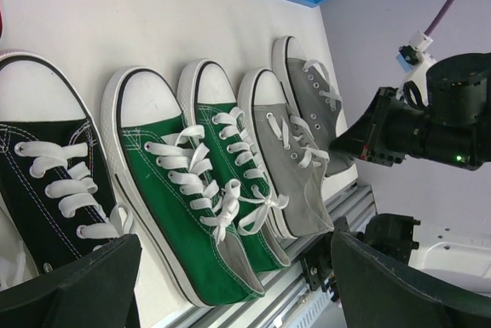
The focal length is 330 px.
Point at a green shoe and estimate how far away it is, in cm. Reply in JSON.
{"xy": [205, 91], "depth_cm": 36.6}
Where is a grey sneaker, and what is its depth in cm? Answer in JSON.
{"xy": [297, 166], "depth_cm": 46.2}
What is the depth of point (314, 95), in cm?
53.0
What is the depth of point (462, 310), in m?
0.065
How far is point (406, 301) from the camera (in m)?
0.082
